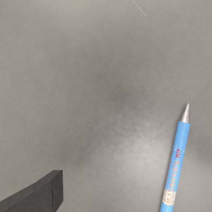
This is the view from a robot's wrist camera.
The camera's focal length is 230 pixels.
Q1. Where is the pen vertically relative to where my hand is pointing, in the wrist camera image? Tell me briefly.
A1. That's 0.005 meters up, gripper frame.

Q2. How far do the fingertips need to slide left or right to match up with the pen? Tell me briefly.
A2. Close to 0.022 meters to the right.

